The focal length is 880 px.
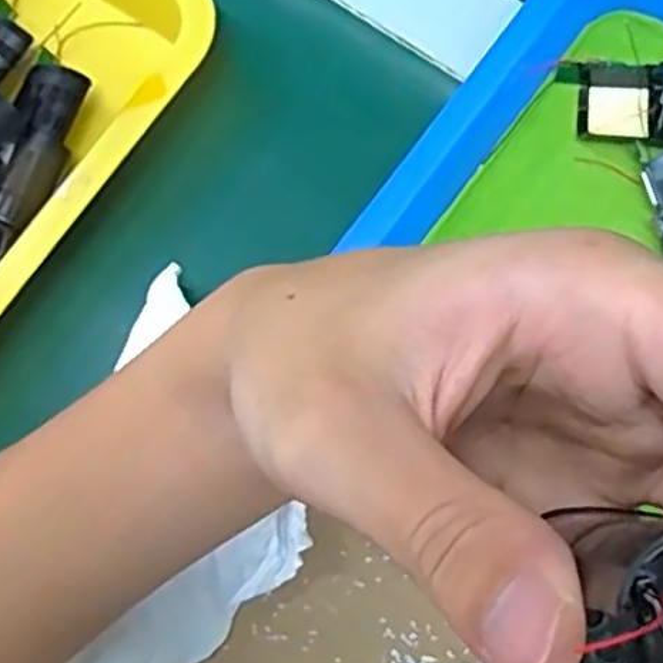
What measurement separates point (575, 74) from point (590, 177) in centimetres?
5.0

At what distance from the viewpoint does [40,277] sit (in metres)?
0.384

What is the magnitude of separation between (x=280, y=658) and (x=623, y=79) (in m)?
0.286

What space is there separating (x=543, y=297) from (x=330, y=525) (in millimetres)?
236

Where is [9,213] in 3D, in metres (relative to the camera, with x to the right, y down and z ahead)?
(-0.135, -0.049, 0.391)

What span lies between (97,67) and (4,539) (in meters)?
0.254

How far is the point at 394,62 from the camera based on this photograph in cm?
41.2

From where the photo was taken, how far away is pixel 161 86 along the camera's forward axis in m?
0.392

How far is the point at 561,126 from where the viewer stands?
388mm

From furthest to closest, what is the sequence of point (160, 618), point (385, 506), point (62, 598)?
point (160, 618) → point (62, 598) → point (385, 506)

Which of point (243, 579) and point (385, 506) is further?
point (243, 579)

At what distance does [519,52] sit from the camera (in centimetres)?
37.1

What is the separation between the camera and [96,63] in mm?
428

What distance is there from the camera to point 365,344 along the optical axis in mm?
158

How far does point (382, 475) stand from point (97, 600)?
0.529 feet

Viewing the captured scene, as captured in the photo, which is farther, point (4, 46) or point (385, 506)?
point (4, 46)

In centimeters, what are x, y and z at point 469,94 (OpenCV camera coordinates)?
(5.7, -9.7, 36.7)

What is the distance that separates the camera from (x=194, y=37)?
15.60 inches

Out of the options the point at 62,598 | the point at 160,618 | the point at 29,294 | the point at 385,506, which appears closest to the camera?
the point at 385,506

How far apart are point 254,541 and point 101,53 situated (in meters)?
0.239

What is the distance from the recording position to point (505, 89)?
0.371 m

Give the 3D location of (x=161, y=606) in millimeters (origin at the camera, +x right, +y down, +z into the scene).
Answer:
(-64, 105, 338)

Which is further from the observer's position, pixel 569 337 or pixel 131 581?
pixel 131 581
